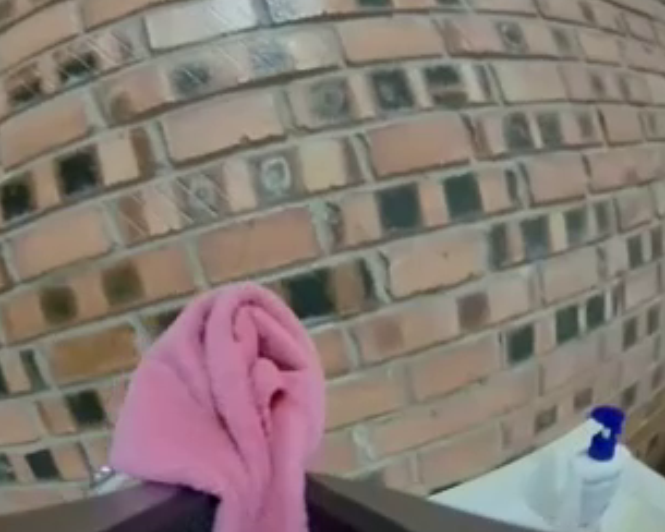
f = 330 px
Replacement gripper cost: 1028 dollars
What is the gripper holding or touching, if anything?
a pink cloth
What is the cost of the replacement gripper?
The replacement gripper costs 1028 dollars.
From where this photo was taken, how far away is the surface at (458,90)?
34.5 cm or so.
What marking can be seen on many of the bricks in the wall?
dark, squarish patches
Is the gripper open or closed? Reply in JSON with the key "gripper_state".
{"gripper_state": "closed"}
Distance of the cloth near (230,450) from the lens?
8.4 cm.
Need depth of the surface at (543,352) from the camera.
It's roughly 39.4 cm from the lens.
